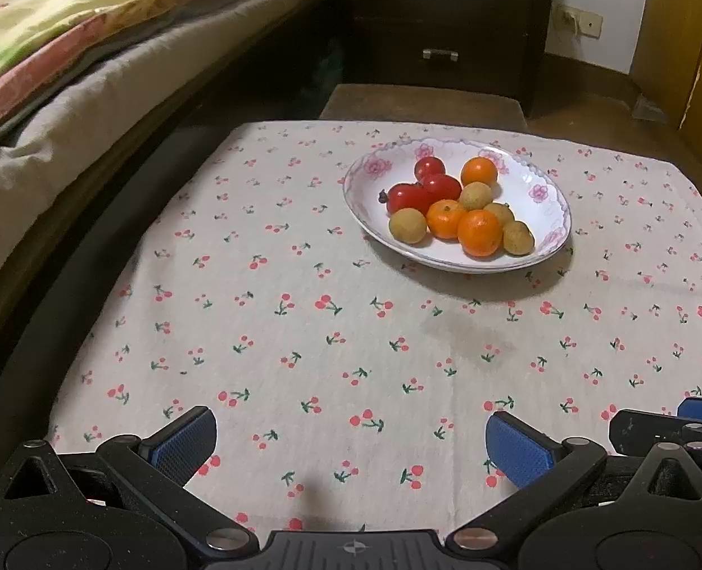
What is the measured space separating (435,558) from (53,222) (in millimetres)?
319

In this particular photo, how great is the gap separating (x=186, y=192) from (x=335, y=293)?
0.650 feet

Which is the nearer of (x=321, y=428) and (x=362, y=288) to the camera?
(x=321, y=428)

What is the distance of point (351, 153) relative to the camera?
1.406ft

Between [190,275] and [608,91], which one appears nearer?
[190,275]

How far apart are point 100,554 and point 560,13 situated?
63.70 inches

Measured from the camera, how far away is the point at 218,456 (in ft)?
0.70

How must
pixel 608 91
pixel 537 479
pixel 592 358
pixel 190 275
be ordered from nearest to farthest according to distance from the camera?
1. pixel 537 479
2. pixel 592 358
3. pixel 190 275
4. pixel 608 91

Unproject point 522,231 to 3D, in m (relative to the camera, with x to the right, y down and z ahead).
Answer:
(0.126, -0.040, 0.289)

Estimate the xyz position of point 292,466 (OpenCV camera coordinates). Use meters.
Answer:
(-0.032, 0.098, 0.212)

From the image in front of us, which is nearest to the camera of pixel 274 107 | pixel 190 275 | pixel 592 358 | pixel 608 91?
pixel 592 358

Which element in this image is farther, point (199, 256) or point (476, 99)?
point (476, 99)

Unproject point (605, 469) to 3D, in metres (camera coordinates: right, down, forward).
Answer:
(0.060, 0.042, 0.079)

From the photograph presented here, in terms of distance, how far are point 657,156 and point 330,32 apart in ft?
3.27

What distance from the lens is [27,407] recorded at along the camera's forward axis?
20.9 centimetres

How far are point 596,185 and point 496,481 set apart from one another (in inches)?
13.32

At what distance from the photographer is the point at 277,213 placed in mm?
358

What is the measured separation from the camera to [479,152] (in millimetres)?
378

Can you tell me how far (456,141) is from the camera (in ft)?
1.25

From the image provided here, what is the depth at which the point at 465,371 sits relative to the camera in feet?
0.82

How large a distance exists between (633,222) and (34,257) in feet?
1.69

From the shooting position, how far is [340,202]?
36.9 cm

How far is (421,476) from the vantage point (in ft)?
0.68
